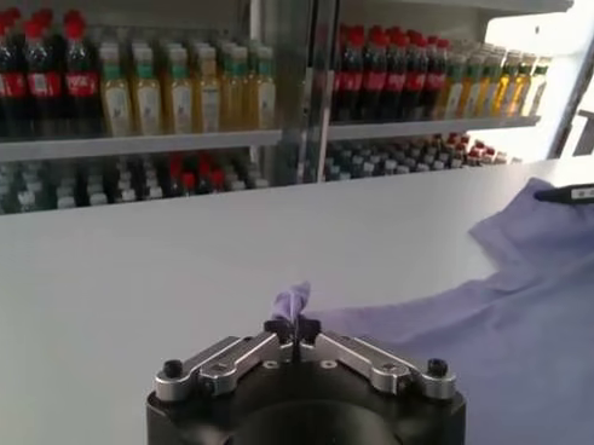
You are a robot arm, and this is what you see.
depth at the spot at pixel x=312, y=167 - 101.6 centimetres.
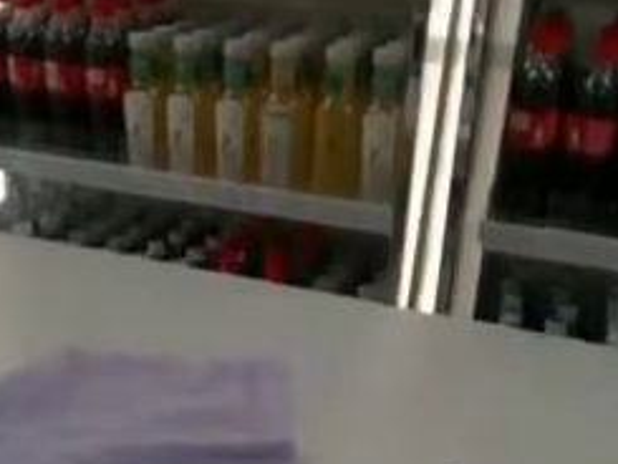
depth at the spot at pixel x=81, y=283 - 62.5 centimetres.
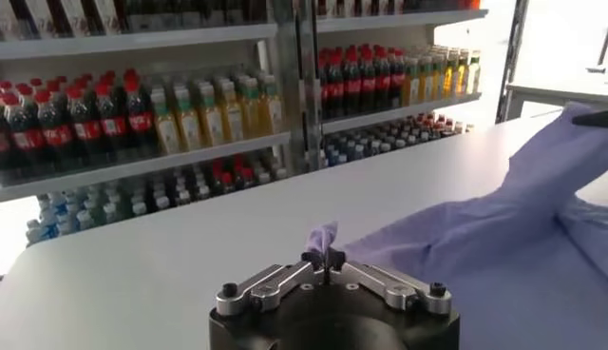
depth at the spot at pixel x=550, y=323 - 29.5 centimetres.
